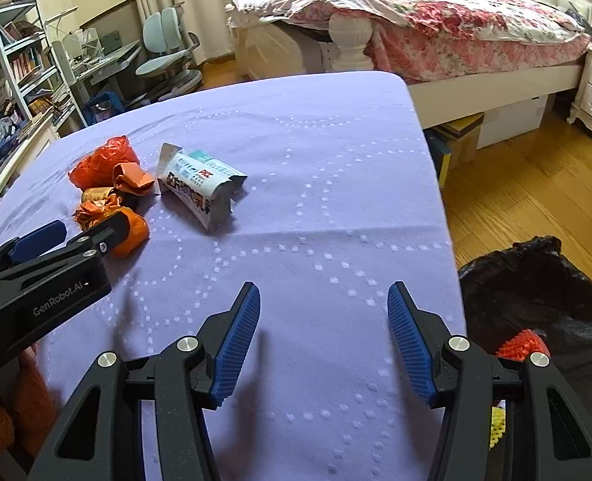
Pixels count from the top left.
### how far away is the point at (x=356, y=106) from the camera in this shot
I need it in millimetres. No need to be exact.
~244 mm

### how far away is the point at (x=376, y=241) from the camera in this shot
I need it in millimetres. No need to be exact.
~150 mm

### how far away is the point at (x=269, y=63) from the camera in this shot
I need it in millimetres. No need to be exact.
~1216 mm

### how far away is the point at (x=412, y=35) from the camera in this shot
I need it in millimetres. No need to be exact.
~516 mm

### how far away is the point at (x=196, y=15) from the camera in this shot
I need it in millimetres. No need to be exact.
~1944 mm

